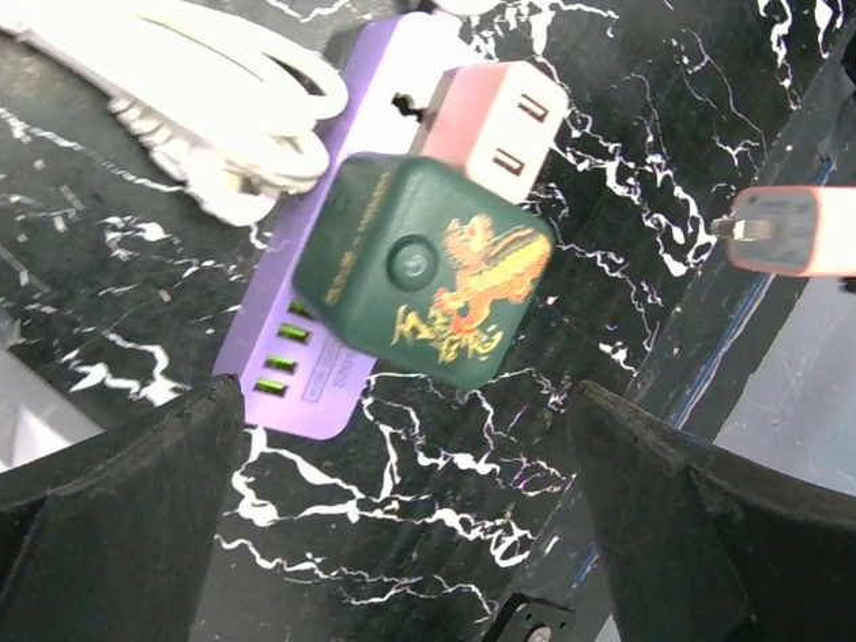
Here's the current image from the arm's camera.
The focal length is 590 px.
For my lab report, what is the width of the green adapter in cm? 7.1
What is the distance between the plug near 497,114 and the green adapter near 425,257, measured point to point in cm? 5.3
